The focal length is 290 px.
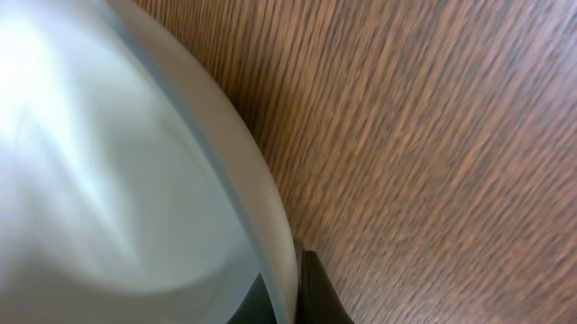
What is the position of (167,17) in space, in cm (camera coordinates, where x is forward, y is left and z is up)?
(9.7, 4.0, 4.8)

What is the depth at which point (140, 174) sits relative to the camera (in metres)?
0.117

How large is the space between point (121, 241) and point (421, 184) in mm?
129

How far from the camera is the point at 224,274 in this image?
121mm

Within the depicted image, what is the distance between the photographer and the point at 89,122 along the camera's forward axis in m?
0.115

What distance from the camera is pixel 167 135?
0.107m

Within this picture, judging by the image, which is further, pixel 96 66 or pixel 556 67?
pixel 96 66

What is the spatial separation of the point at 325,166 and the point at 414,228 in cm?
3.4

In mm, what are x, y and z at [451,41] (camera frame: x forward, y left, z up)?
(75, -42, 31)

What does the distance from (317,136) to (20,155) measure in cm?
13.5

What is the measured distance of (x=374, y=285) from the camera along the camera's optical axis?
10.4 cm

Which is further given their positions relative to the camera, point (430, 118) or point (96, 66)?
point (96, 66)

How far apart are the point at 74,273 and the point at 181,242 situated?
0.231 ft

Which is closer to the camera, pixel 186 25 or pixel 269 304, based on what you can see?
pixel 269 304

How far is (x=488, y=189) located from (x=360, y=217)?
3.8 centimetres

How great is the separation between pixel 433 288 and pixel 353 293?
2.7cm

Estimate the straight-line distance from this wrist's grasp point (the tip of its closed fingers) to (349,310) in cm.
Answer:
3.7

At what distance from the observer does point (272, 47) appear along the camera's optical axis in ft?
0.294

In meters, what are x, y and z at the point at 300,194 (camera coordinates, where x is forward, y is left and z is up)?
(0.102, -0.005, -0.012)

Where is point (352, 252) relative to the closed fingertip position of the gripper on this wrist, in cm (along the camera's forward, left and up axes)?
(0.7, -2.3, 0.3)

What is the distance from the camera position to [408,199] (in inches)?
3.56

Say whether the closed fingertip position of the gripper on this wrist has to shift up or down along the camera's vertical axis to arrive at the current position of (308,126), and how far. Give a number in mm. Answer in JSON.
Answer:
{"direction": "up", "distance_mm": 46}

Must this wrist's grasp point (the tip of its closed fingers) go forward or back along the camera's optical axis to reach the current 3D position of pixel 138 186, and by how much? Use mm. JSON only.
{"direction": "forward", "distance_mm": 25}

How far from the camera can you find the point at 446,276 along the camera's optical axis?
0.094 m

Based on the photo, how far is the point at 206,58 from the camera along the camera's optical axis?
0.320 ft
